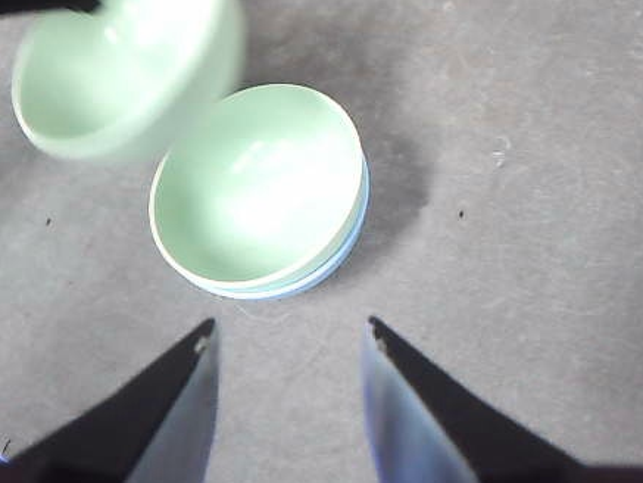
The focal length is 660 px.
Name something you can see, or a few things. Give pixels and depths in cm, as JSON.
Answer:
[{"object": "blue bowl", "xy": [347, 245], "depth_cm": 38.2}, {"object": "nested green bowl", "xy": [253, 187], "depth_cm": 43.2}, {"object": "held bowl", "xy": [127, 39], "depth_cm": 45.5}]

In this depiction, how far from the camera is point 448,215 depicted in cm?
42.6

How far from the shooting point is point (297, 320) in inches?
16.69

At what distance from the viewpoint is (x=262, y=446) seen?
0.403m

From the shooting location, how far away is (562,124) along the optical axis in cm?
43.1

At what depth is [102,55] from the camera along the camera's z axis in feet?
1.473

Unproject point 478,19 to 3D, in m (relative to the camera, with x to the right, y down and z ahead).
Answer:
(0.113, -0.159, 0.474)

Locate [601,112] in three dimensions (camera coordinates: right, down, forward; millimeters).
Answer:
(178, -82, 429)

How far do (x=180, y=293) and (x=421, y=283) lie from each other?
16.1 cm

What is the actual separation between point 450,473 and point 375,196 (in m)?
0.362

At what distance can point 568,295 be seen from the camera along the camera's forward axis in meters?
0.395

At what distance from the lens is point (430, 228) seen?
1.399 ft

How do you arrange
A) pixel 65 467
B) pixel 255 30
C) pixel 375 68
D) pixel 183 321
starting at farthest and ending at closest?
1. pixel 255 30
2. pixel 375 68
3. pixel 183 321
4. pixel 65 467

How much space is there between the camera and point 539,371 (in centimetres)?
38.5

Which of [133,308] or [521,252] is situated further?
[133,308]

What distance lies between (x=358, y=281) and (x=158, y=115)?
163mm

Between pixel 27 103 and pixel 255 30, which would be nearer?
pixel 27 103

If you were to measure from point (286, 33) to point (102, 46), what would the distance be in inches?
5.54
